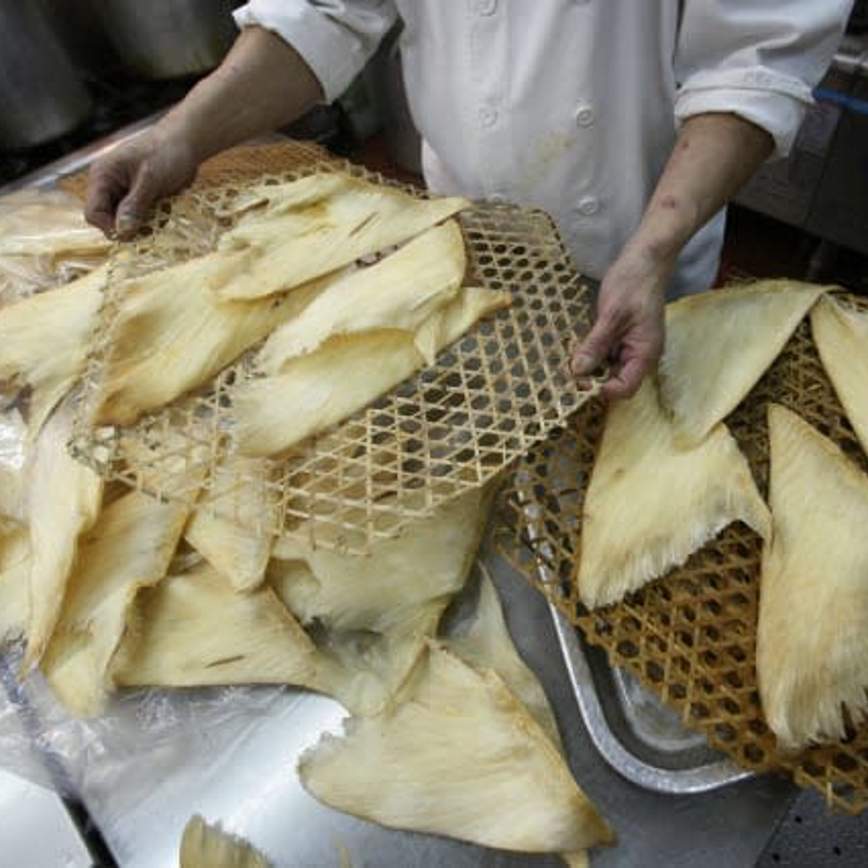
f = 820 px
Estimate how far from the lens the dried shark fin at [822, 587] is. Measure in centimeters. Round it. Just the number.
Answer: 53
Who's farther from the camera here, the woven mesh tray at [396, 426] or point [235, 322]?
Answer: point [235, 322]
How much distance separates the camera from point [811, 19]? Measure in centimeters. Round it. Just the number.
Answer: 71
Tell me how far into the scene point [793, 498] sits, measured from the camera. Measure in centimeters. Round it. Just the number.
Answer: 58
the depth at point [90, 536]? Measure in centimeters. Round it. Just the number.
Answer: 66
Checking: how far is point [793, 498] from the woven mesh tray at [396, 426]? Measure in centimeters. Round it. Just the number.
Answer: 29
